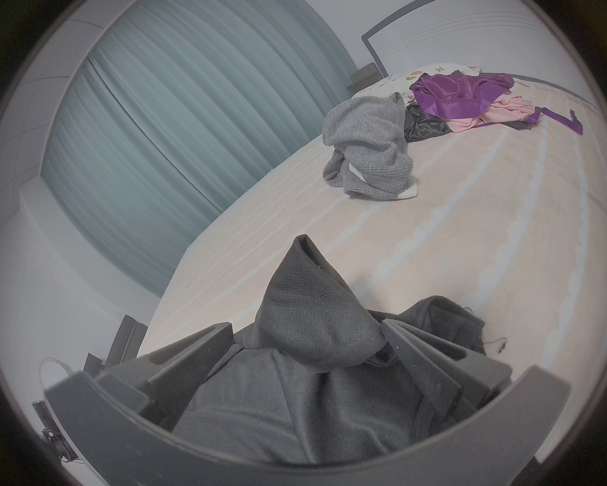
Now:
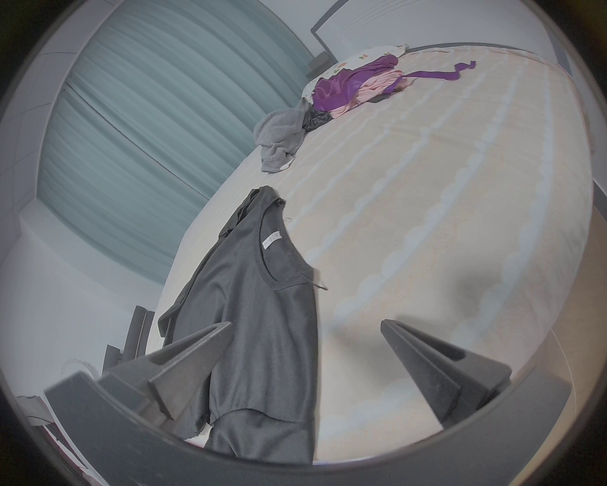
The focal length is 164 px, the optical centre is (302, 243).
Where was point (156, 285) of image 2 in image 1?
[152, 295]
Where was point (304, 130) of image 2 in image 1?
[405, 138]
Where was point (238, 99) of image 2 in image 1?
[270, 102]
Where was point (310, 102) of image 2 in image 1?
[408, 101]
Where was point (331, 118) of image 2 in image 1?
[449, 130]
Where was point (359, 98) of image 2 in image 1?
[490, 115]
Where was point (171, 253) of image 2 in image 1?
[171, 265]
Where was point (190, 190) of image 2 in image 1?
[201, 198]
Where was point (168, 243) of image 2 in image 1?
[169, 254]
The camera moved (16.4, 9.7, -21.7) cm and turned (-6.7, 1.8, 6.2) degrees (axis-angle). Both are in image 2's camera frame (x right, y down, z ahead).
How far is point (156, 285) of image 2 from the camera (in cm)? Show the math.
In image 1: (152, 295)
Lens distortion: too large to triangulate
Depth ~ 189.9 cm
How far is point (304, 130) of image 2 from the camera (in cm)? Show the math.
In image 1: (405, 138)
Lens distortion: too large to triangulate
Depth ~ 46.0 cm
